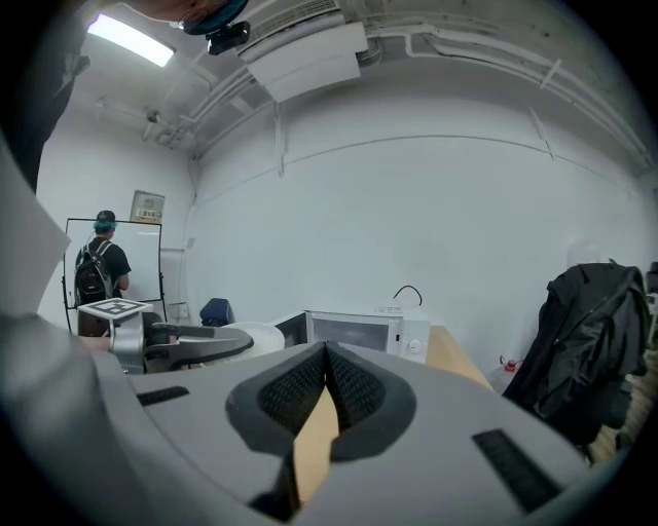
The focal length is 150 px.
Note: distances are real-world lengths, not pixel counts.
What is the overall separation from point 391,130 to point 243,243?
1.602 m

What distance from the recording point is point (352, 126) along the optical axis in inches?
40.67

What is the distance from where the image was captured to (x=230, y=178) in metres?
1.463

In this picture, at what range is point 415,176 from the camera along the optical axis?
2.925 feet

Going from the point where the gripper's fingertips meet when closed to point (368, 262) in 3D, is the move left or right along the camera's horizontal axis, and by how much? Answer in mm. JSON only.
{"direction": "right", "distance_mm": 268}

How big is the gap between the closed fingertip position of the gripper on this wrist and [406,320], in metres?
0.386

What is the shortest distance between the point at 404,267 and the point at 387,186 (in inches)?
22.00

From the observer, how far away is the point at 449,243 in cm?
82.8

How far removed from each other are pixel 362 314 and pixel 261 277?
1.064 meters

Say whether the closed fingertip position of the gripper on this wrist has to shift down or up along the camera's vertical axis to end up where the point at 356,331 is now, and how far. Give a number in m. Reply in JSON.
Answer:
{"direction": "down", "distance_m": 0.184}

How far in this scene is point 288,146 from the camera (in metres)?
1.222

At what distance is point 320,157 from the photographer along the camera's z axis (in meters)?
1.115

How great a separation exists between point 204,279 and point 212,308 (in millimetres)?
459

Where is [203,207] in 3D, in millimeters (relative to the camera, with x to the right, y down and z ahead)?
(-1650, -730, 1639)

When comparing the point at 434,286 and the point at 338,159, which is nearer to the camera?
the point at 434,286

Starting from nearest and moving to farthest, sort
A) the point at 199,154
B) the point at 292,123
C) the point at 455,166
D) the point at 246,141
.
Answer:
1. the point at 455,166
2. the point at 292,123
3. the point at 246,141
4. the point at 199,154

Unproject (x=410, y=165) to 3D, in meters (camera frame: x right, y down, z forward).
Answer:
(0.568, -0.672, 0.900)

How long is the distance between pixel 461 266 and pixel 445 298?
0.225 meters

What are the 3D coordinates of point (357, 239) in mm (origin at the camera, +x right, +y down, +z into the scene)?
(191, -153, 1022)

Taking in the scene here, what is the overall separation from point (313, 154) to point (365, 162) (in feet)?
1.497

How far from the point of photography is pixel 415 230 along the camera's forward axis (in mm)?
901

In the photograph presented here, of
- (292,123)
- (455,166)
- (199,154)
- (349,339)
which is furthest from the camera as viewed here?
(199,154)

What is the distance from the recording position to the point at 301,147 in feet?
3.857

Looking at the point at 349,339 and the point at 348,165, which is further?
the point at 348,165

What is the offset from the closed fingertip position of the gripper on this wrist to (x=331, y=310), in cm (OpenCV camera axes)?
(1.6, 11.3, 41.2)

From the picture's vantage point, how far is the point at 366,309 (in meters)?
0.514

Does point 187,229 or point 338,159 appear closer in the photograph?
point 338,159
